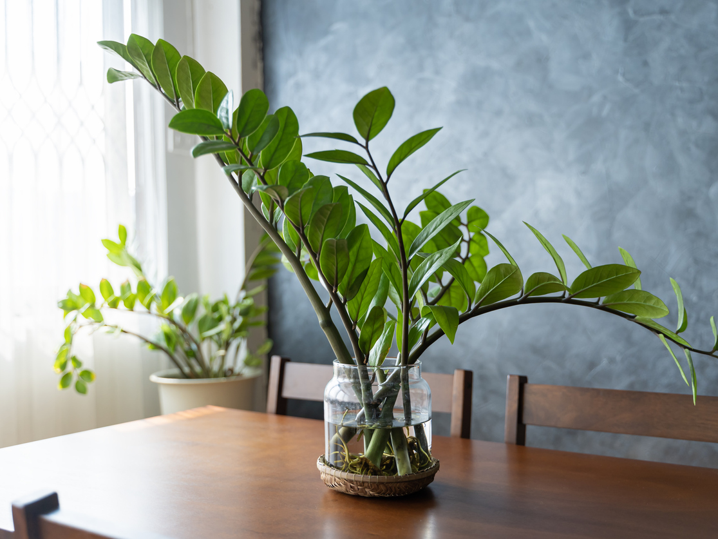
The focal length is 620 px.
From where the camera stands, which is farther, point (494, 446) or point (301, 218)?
point (494, 446)

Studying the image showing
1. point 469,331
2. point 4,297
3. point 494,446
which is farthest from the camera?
point 469,331

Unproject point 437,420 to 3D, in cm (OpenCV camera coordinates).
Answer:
(30, 57, 234)

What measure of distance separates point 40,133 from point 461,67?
145 cm

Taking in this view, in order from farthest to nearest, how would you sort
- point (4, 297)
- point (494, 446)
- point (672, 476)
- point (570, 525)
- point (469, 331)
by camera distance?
point (469, 331) → point (4, 297) → point (494, 446) → point (672, 476) → point (570, 525)

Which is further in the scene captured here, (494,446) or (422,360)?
(422,360)

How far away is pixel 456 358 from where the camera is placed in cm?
227

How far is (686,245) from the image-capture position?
1.88m

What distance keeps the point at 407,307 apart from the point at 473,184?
1515 millimetres

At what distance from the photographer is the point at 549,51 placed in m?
2.08

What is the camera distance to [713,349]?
2.60 ft

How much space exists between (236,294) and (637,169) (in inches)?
61.5

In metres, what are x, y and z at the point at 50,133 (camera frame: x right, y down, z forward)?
(-1.00, -0.44, 1.97)

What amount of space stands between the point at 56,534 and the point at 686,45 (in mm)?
2066

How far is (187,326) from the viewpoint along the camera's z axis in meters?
2.13

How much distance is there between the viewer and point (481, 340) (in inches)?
87.3

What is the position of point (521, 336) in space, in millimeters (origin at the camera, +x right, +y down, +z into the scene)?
(565, 231, 2142)

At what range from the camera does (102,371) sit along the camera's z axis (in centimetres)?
217

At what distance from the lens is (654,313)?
0.75 metres

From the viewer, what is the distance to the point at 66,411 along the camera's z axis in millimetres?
2024

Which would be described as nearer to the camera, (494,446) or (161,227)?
(494,446)

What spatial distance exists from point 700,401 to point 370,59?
5.98 feet

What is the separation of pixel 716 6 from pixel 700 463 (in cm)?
136
